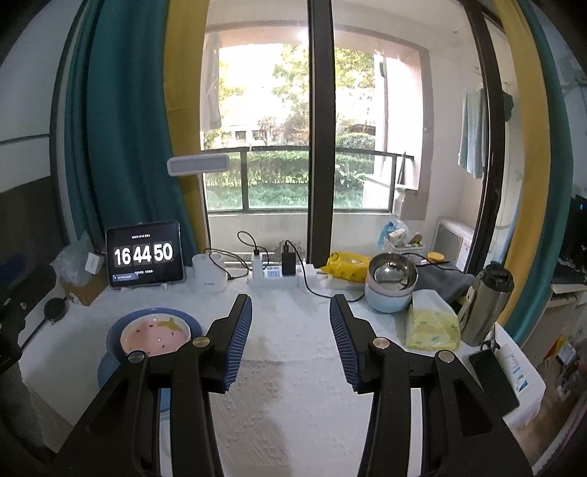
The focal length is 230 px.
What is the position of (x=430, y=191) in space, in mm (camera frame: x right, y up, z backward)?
(1487, 508, -2019)

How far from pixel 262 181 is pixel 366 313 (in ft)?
5.891

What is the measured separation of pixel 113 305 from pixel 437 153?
2668mm

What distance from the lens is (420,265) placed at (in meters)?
0.544

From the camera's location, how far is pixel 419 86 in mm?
1604

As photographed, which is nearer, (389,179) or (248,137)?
(248,137)

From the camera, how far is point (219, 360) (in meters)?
0.073

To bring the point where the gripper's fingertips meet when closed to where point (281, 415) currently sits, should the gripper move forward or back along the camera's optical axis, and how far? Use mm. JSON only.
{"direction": "forward", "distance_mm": 133}

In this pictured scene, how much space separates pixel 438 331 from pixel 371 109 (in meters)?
2.202

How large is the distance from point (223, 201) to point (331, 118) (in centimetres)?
171.9

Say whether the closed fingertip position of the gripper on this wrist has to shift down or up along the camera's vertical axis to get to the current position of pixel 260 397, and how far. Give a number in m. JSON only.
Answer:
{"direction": "down", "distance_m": 0.213}

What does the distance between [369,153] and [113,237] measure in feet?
7.268

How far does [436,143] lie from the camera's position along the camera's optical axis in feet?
5.978

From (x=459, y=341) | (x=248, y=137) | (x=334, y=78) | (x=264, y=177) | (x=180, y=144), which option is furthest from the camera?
(x=264, y=177)

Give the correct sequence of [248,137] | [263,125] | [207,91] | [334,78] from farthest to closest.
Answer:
[248,137]
[263,125]
[207,91]
[334,78]

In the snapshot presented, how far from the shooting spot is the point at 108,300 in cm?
46.0

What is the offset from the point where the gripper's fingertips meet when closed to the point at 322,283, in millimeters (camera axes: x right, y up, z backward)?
(87, -83, -482)

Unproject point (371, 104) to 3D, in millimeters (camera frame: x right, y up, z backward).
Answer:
(814, 1354, -1869)

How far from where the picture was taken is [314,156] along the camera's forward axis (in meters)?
0.639

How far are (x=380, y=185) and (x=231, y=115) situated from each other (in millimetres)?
1637

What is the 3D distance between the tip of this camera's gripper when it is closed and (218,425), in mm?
280

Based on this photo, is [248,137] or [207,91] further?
[248,137]

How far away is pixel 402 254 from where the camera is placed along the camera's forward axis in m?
0.537

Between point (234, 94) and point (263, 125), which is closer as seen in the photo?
point (234, 94)

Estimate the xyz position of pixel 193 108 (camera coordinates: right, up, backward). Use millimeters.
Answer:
(-245, 333, -465)

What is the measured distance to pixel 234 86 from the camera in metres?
1.380

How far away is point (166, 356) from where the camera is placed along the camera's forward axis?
0.072 metres
